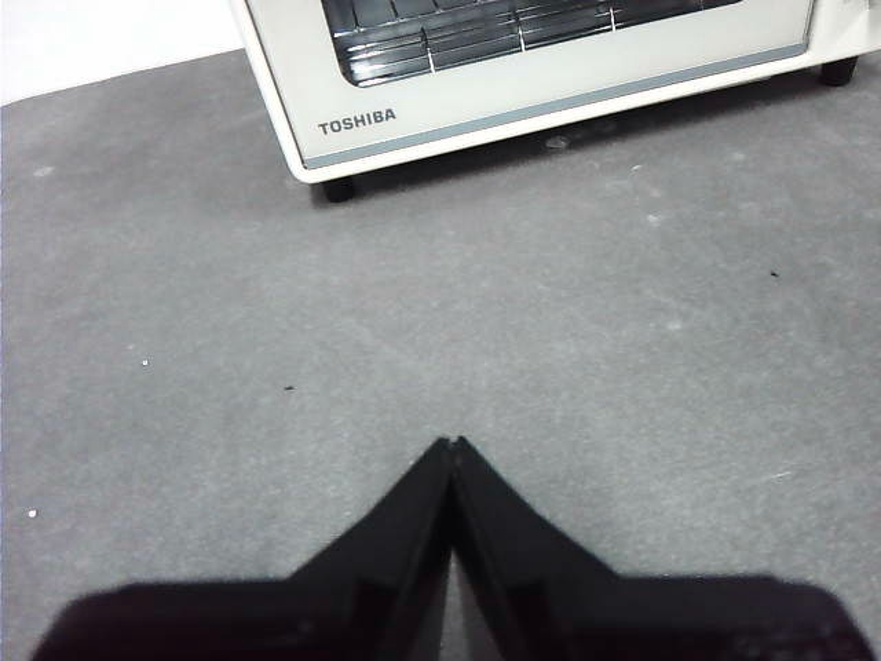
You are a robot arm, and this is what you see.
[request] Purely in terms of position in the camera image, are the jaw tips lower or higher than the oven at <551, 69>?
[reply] lower
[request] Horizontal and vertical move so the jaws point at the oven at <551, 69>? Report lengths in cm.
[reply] 5.4 right, then 8.5 up
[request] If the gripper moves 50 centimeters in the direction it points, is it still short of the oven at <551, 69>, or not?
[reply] no
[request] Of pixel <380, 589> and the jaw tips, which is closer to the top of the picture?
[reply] the jaw tips
